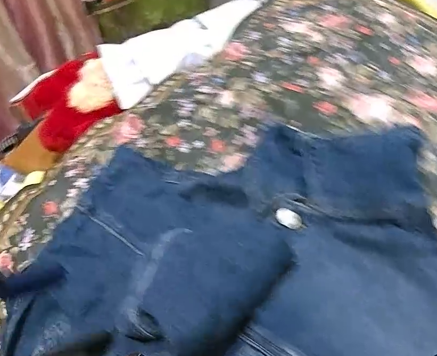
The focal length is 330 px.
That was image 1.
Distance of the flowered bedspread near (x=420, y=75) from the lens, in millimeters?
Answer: It's roughly 483 mm from the lens.
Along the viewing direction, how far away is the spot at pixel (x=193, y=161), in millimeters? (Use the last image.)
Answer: That's 440 mm.
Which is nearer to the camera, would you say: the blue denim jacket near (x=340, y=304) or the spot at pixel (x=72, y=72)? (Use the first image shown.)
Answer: Pretty sure it's the blue denim jacket near (x=340, y=304).
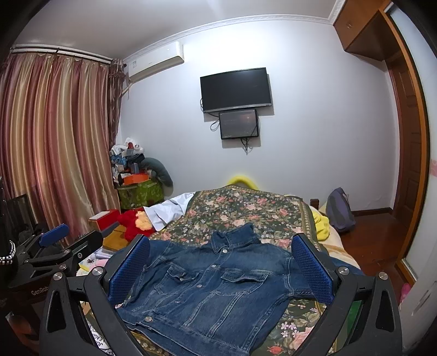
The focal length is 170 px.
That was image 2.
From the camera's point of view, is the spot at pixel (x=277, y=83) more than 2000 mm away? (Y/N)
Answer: N.
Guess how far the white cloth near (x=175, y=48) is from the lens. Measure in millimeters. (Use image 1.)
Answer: Approximately 681 mm.
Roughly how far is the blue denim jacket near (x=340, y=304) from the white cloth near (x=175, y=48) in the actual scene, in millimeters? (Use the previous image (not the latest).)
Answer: About 629 mm.
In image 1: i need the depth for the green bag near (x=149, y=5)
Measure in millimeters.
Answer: Its depth is about 1399 mm.
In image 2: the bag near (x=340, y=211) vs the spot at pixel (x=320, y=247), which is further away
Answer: The bag near (x=340, y=211) is further away.
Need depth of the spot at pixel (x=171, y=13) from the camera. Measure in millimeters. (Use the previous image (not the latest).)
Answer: The camera is 1511 mm from the spot at pixel (x=171, y=13).
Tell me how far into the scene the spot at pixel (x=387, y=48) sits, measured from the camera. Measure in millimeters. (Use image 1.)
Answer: The spot at pixel (x=387, y=48) sits about 531 mm away.
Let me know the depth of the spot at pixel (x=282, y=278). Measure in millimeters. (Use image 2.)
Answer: 376 mm or so.
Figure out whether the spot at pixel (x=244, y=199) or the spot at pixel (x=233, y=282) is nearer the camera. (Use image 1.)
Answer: Pretty sure it's the spot at pixel (x=233, y=282).
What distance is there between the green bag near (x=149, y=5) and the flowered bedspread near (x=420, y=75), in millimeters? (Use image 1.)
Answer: Approximately 1314 mm.
